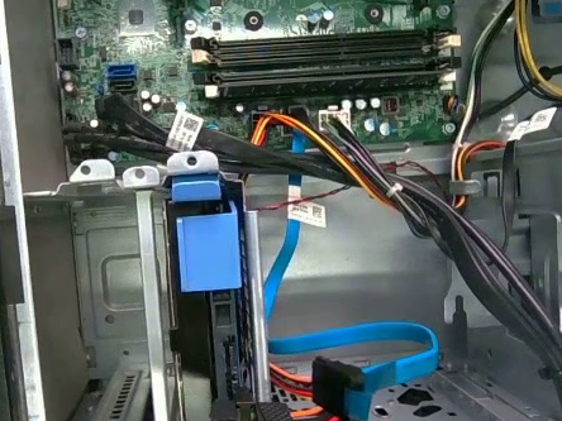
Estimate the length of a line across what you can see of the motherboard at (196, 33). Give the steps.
Physical size: about 23.8 cm
Edges: (57, 33), (449, 33)
Apparent size = 449 - 57 = 392 px
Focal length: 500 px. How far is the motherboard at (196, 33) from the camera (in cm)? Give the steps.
Distance from the camera = focal length * physical size / apparent size = 500 * 23.8 / 392 = 30.4 cm
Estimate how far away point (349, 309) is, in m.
0.342
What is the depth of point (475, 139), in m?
0.323
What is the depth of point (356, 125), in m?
0.313
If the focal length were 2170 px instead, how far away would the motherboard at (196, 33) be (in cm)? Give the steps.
Distance from the camera = focal length * physical size / apparent size = 2170 * 23.8 / 392 = 131.8 cm
